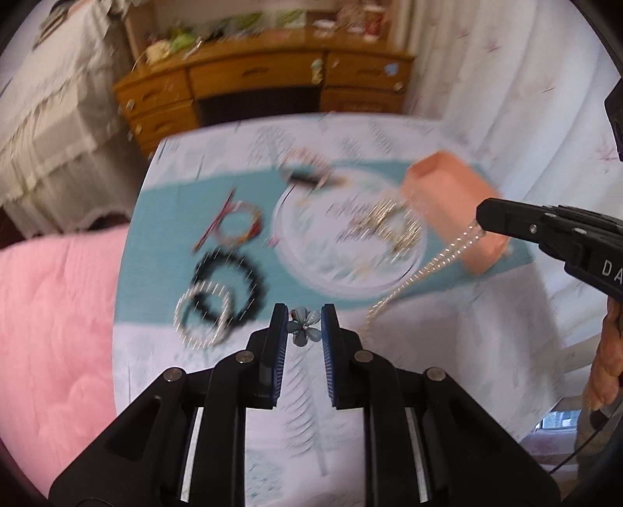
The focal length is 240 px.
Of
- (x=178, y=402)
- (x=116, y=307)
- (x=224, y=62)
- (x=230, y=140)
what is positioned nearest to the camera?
(x=178, y=402)

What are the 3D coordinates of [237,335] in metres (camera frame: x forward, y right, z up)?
(0.227, -0.071, -0.093)

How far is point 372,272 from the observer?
26.5cm

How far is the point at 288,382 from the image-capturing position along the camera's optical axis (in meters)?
0.20

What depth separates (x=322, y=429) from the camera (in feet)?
0.59

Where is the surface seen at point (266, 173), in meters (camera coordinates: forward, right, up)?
(0.344, -0.058, 0.107)

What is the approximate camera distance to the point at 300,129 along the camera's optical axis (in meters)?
0.41

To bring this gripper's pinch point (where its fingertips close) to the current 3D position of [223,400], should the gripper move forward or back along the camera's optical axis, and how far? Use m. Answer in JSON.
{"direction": "back", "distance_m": 0.080}

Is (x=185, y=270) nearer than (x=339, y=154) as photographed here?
Yes

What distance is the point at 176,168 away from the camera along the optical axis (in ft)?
1.17

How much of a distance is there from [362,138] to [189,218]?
0.32m

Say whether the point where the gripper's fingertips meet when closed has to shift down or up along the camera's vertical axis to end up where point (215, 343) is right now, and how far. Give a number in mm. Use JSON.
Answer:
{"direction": "down", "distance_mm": 67}

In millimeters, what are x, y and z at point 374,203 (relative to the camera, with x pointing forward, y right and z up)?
(317, 94, 57)

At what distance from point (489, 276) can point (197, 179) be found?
458 mm

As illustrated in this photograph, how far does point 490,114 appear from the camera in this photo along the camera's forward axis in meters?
0.42

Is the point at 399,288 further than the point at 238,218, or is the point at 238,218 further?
the point at 238,218

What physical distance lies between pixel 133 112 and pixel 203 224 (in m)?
0.85

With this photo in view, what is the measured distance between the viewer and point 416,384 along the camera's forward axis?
2.32 inches

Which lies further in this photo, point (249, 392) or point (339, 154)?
point (339, 154)

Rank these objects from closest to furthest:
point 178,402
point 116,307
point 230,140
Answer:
1. point 178,402
2. point 116,307
3. point 230,140

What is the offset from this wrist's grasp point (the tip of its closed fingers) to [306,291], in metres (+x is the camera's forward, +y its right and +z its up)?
(0.123, 0.001, -0.015)

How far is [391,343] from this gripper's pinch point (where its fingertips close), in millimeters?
146

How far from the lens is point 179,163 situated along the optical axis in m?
0.36

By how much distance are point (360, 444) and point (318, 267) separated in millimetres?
200

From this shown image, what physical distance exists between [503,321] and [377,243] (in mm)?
214

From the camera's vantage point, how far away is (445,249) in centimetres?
28.1

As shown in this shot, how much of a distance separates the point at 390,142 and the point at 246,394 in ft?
1.46
